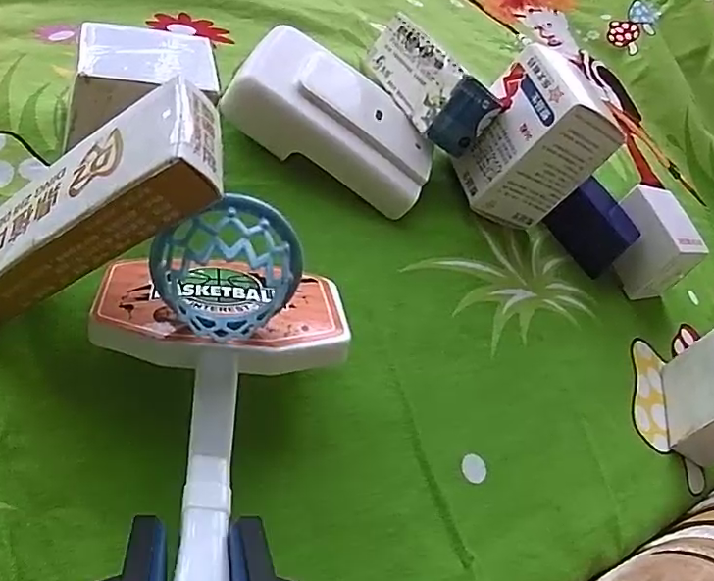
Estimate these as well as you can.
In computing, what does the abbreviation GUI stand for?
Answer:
Graphical user interface
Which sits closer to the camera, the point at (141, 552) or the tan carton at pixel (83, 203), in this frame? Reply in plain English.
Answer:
The point at (141, 552) is nearer the lens.
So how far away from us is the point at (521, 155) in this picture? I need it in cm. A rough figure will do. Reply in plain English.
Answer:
Looks like 23 centimetres.
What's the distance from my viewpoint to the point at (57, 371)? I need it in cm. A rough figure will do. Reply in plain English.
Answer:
I'd estimate 14 centimetres.
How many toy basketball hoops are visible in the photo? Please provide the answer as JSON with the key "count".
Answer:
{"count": 1}
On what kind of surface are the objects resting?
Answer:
The objects are resting on a green fabric printed with cartoon-style designs.
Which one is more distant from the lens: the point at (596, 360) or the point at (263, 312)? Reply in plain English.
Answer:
The point at (596, 360).
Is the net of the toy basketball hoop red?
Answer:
No, the net is blue.
